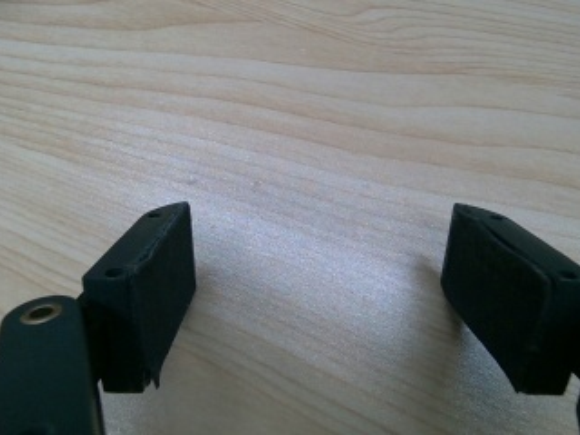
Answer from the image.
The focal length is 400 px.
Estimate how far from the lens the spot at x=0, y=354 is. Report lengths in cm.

It's roughly 5.2 centimetres from the lens.

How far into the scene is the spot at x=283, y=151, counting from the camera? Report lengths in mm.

Depth: 125 millimetres.

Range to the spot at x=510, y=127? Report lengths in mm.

It's roughly 131 millimetres from the lens.

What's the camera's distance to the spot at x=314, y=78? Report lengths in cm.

Estimated at 14.1 centimetres.

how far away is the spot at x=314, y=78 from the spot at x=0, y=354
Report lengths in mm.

I'd say 122 millimetres.

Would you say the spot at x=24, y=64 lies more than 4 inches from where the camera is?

Yes

